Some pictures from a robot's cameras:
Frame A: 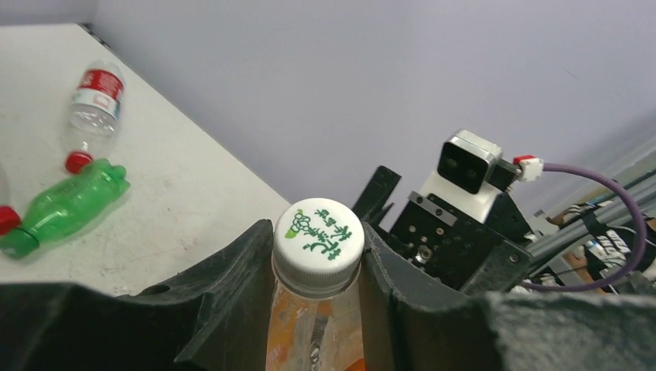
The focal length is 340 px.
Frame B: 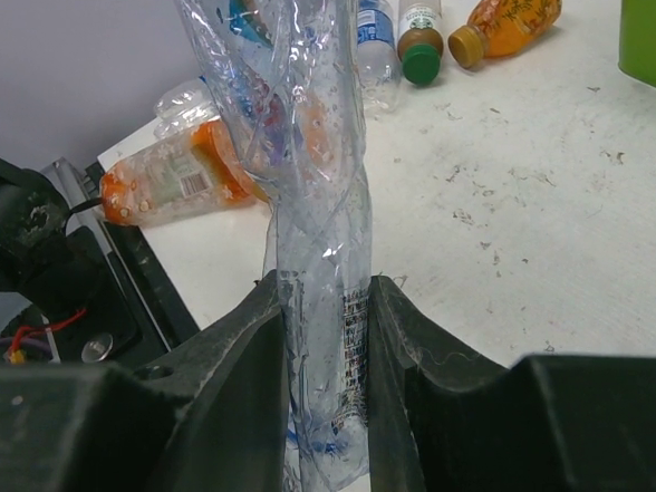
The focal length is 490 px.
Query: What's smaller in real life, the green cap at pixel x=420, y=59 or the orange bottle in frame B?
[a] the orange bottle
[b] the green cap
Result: [b] the green cap
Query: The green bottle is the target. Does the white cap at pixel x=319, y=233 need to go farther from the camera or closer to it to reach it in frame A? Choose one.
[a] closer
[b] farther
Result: [b] farther
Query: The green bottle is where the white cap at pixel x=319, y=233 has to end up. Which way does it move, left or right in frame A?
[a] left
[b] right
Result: [a] left
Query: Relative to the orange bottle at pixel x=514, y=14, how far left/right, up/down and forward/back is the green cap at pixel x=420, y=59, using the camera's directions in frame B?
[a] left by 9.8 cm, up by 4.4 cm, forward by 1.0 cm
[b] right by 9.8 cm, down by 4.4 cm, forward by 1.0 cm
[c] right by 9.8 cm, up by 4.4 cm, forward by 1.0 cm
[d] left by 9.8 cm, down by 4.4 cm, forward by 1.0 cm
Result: [d] left by 9.8 cm, down by 4.4 cm, forward by 1.0 cm
